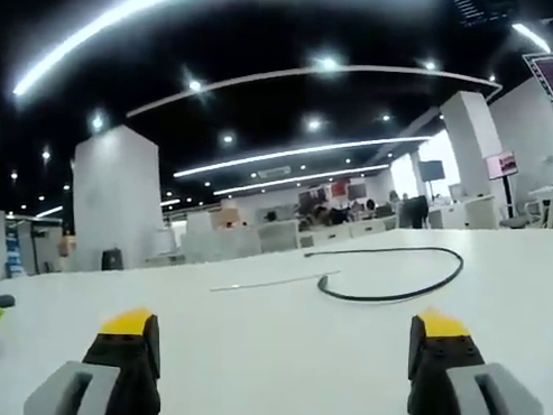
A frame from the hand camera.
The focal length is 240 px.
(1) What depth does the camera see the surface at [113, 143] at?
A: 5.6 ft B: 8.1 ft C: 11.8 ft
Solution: B
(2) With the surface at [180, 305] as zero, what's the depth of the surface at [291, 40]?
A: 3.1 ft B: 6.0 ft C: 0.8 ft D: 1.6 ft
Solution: B
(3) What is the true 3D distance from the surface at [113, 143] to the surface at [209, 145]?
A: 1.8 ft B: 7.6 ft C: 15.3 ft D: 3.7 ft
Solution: B
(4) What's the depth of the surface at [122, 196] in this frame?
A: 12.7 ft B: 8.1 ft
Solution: B
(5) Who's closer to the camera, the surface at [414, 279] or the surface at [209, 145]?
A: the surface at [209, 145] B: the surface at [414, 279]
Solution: B
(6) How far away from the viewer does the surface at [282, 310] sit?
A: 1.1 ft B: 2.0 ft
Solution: A
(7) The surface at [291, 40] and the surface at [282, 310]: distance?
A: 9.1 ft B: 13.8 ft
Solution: A
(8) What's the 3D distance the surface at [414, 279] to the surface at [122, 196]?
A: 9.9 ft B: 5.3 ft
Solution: A
